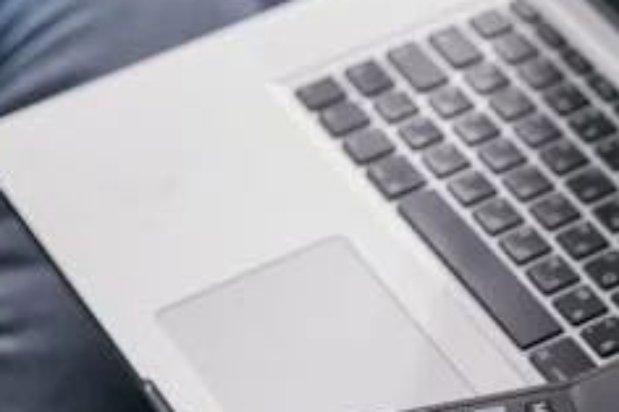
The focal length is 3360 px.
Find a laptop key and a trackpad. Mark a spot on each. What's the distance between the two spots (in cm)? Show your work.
Laptop key: pixel (478, 268), depth: about 115.7 cm
Trackpad: pixel (310, 345), depth: about 113.3 cm
Difference across the image: about 6.2 cm
Depth difference = 115.7 - 113.3 = 2.4 cm
Total distance = sqrt(difference across the image^2 + depth difference^2) = sqrt(6.2^2 + 2.4^2) = 6.6 cm
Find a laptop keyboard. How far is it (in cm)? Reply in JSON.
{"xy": [591, 216], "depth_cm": 117.6}
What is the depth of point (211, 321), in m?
1.145
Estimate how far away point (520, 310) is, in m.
1.145
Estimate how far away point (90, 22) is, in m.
1.358
